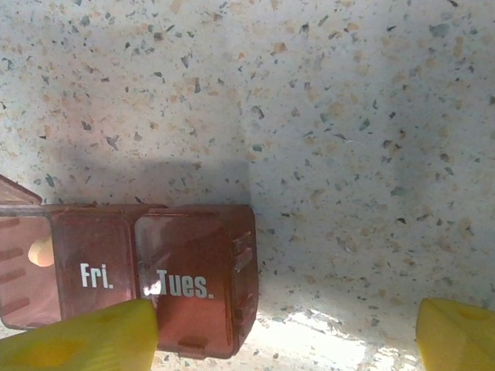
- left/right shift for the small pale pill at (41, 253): left: 7.8 centimeters
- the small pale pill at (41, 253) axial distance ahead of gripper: 2.3 centimeters
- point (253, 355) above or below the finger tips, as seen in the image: below
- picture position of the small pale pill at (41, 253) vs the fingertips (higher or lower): higher
